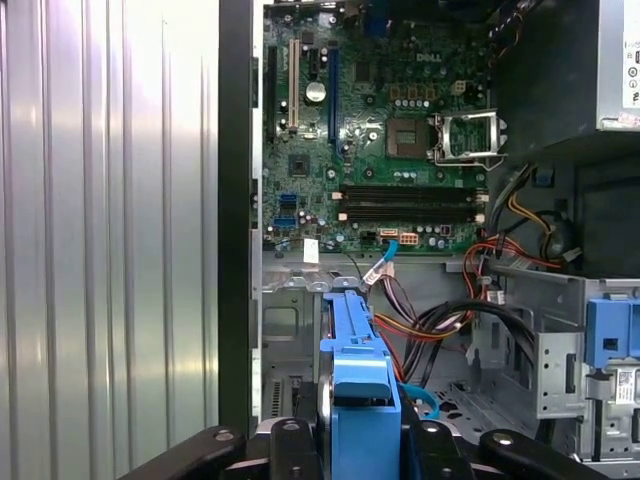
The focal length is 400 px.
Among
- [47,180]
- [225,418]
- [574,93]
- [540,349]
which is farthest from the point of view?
[47,180]

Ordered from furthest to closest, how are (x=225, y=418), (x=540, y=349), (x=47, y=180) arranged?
(x=47, y=180), (x=540, y=349), (x=225, y=418)

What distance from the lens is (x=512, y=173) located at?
43.1 cm

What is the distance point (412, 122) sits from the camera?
1.351ft

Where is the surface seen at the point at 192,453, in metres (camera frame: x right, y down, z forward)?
(-0.032, 0.052, 0.098)

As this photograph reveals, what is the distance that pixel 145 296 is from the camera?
41.4 centimetres

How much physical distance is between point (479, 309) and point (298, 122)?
0.253 metres

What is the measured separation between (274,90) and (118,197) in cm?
19.5

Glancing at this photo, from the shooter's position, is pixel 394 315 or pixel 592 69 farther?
pixel 394 315

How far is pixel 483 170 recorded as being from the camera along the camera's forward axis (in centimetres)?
42.0

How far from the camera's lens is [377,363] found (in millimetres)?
127

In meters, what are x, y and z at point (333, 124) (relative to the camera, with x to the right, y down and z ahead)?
(0.013, -0.123, 0.403)

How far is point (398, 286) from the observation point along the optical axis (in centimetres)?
41.8

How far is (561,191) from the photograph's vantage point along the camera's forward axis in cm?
43.8

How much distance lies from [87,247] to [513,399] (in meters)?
0.448

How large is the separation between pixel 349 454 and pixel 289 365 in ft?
1.040

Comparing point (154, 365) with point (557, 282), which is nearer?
point (557, 282)

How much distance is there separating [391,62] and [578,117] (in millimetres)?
192

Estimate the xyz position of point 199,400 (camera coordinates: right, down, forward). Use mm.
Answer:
(-129, 166, 421)

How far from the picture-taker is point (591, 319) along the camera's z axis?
0.892ft

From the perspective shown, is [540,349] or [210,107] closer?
[540,349]

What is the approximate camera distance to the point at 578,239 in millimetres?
431

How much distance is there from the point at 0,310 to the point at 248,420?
0.322 m
